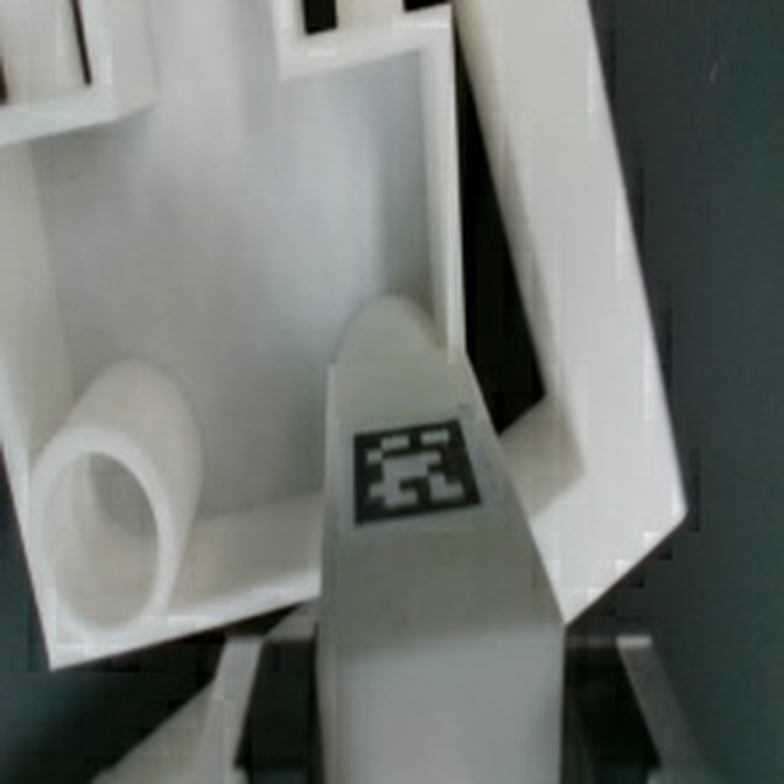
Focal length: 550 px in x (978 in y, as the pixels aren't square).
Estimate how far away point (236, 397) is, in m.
0.148
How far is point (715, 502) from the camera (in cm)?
17.1
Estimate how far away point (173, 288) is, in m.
0.142
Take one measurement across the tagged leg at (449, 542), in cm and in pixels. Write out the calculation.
Physical span ≈ 3.1 cm
Edges: (327, 542), (533, 542)
Span in the image = 533 − 327 = 206 px
